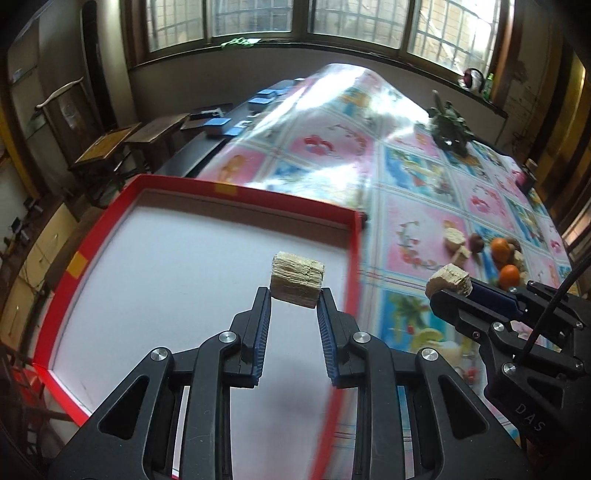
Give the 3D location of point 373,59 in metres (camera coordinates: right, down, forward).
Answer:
(0.437, -0.988, 0.885)

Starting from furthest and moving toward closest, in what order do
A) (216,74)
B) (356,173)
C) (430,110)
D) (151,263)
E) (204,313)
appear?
(216,74)
(430,110)
(356,173)
(151,263)
(204,313)

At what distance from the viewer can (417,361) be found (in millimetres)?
65

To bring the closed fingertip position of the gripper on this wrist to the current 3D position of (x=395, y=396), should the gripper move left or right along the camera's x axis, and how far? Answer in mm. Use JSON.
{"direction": "right", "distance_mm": 30}

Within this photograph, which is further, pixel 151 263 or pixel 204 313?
pixel 151 263

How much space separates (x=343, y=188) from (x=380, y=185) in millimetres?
57

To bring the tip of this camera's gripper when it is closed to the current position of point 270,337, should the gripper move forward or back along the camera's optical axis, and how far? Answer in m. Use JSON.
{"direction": "forward", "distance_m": 0.026}

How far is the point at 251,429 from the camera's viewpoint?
0.11 meters

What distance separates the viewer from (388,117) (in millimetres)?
410

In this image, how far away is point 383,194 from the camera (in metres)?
0.28

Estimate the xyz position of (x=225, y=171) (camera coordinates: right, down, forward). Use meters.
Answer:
(-0.085, -0.089, 0.271)

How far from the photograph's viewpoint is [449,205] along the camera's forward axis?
27.8cm

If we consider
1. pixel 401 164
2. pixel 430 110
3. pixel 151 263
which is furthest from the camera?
pixel 430 110

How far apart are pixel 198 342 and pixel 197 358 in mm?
95

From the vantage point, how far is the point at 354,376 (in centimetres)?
6.7

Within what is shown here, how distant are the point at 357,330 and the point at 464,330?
69 mm

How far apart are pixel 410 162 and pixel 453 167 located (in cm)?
11.6

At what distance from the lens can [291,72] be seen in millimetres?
1059

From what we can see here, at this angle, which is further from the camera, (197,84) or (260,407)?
(197,84)

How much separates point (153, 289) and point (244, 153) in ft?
0.68

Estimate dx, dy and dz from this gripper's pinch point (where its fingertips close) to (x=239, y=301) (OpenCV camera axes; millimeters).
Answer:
(-42, 13, 42)

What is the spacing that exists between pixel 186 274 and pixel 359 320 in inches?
6.00

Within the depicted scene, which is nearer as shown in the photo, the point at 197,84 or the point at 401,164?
the point at 401,164

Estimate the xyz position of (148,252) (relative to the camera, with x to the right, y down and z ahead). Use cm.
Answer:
(-14.2, 1.1, 19.2)

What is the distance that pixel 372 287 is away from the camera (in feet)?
0.65

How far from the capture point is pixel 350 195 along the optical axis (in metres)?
0.27

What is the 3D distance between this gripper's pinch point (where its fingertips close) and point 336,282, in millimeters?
71
